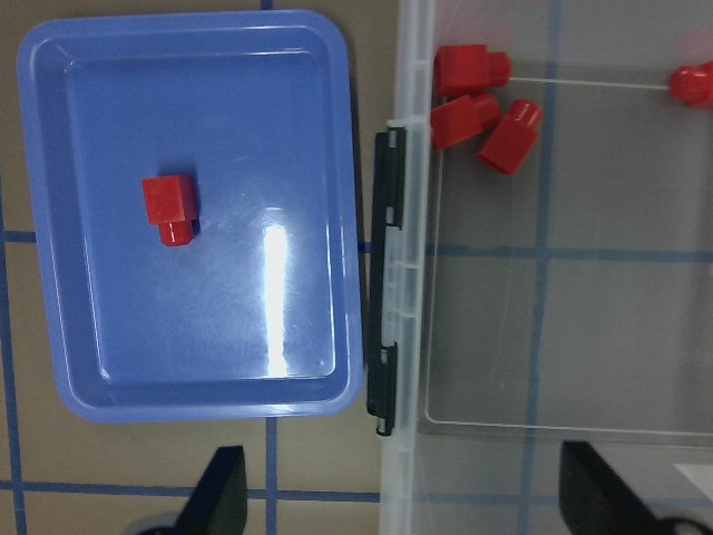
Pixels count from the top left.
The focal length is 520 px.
Depth estimate for the spot at pixel column 634, row 263, please.

44.7cm

Depth estimate for the spot at pixel column 77, row 463, please.

48.3cm

Depth estimate for the spot at pixel column 388, row 362, please.

29.0cm

Depth estimate for the spot at pixel column 421, row 115, please.

27.0cm

Depth estimate for the spot at pixel column 135, row 343, please.

46.5cm

Depth estimate for the spot at pixel column 250, row 427, please.

47.5cm

